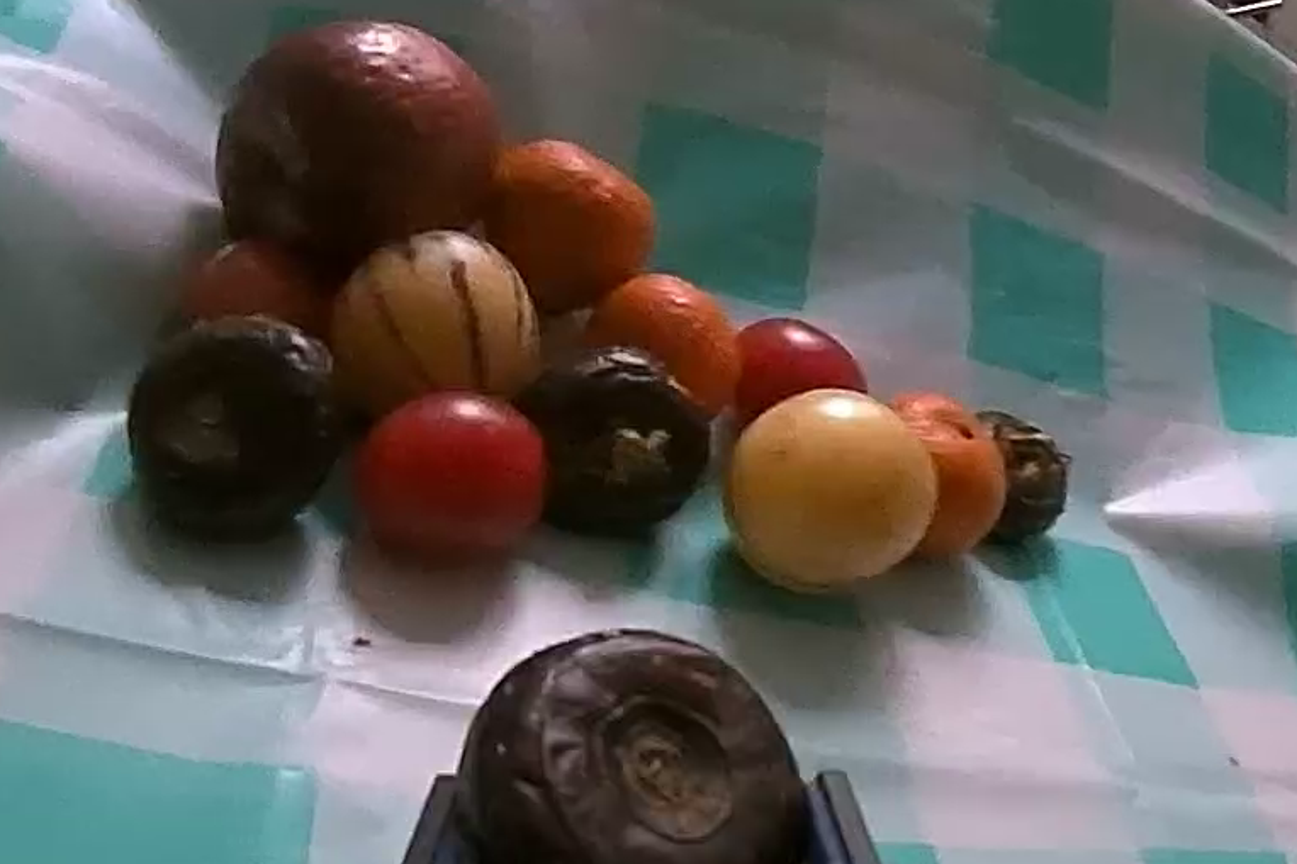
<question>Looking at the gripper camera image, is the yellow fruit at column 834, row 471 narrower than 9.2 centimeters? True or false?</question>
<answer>True.</answer>
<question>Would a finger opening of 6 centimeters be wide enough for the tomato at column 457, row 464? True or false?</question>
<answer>True.</answer>
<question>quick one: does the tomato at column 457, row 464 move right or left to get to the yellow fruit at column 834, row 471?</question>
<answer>right</answer>
